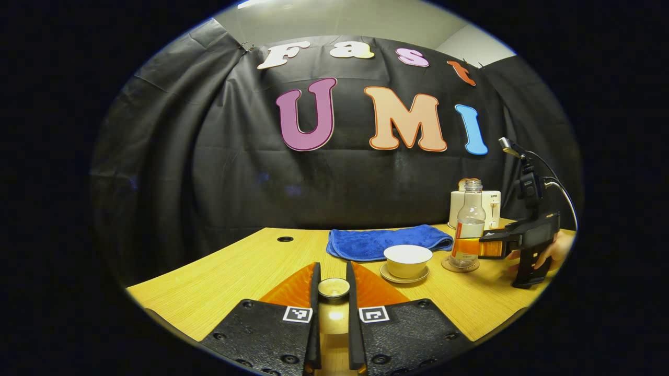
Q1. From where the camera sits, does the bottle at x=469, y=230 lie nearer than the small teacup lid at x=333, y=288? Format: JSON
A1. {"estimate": false}

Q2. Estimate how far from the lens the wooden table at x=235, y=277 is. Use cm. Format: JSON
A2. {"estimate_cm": 23.4}

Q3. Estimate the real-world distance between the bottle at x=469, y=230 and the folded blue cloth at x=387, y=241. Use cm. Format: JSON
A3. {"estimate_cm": 20.8}

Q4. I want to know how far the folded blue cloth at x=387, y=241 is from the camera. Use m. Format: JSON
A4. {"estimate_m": 0.386}

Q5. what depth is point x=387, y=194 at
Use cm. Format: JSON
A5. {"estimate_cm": 60.4}

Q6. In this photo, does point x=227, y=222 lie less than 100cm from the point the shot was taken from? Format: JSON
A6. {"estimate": true}

